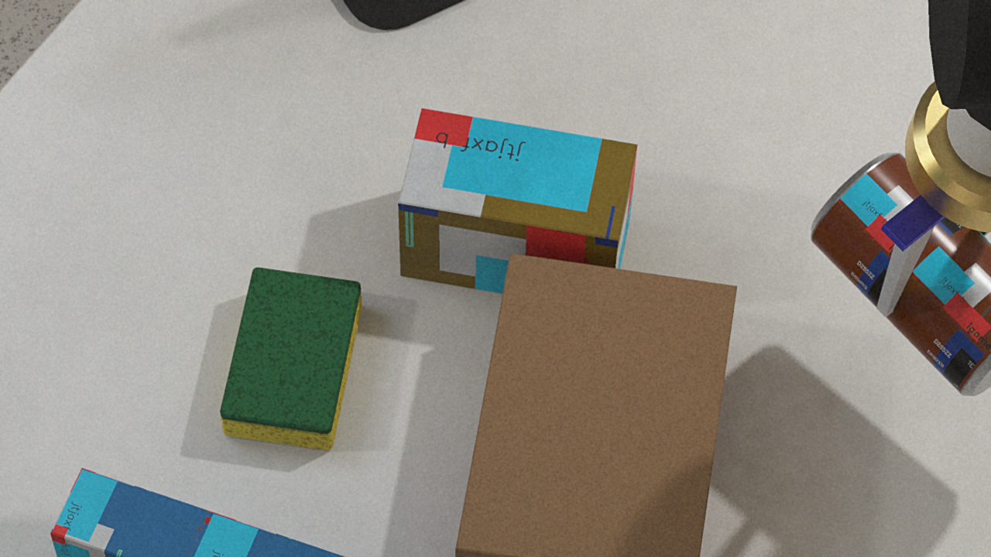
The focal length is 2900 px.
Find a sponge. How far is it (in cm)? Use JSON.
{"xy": [291, 359], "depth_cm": 158.9}
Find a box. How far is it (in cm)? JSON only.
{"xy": [509, 199], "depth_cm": 157.8}
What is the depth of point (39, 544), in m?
1.561
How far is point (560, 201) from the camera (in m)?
1.578
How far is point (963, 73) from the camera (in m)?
1.216
